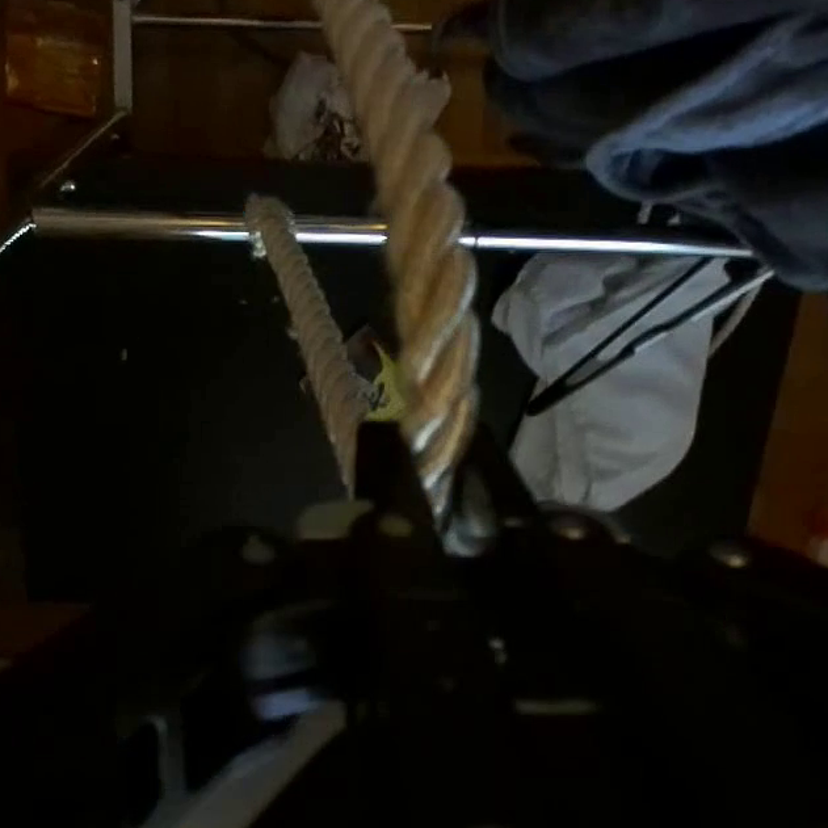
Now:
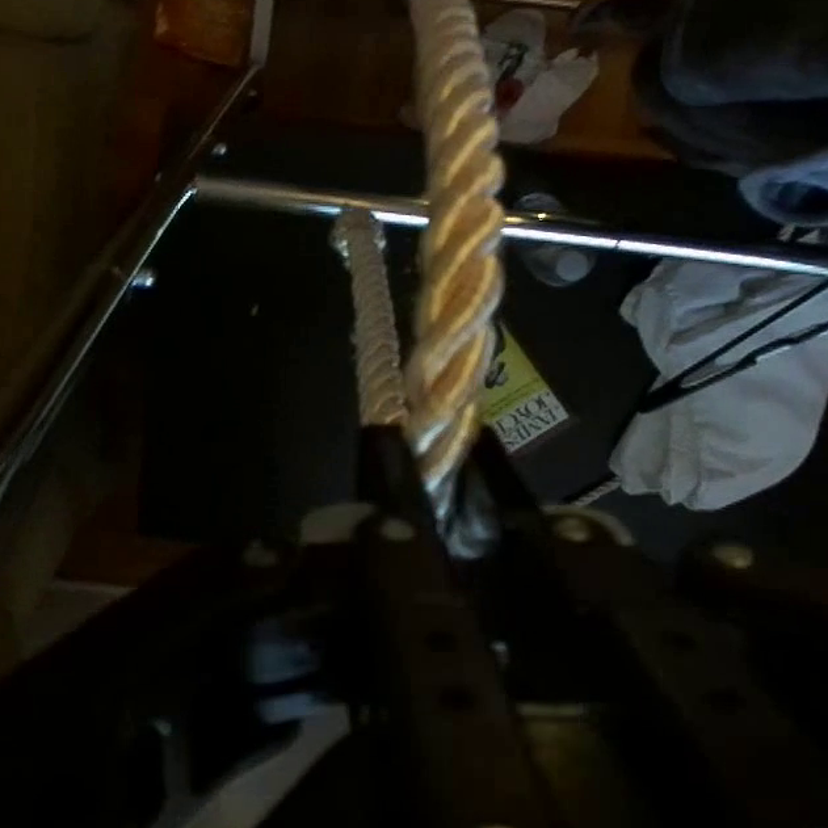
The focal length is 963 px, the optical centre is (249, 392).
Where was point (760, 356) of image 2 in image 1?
[638, 346]
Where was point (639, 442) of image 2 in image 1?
[528, 450]
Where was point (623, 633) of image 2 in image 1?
on the gripper
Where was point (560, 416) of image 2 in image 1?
hidden
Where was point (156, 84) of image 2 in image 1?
[13, 140]
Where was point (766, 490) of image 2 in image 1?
[656, 485]
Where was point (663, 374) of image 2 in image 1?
[542, 379]
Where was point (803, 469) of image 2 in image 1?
[687, 460]
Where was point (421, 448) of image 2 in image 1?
on the gripper
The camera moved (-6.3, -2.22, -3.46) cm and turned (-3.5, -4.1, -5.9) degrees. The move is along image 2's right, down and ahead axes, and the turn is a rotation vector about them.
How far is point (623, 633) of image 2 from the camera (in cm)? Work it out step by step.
Match in image 1: it moves with the camera, so can't triangulate
Depth by eye ≈ 10.0 cm
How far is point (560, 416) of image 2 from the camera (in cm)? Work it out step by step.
Match in image 1: hidden, so can't triangulate
Depth by eye ≈ 119.4 cm
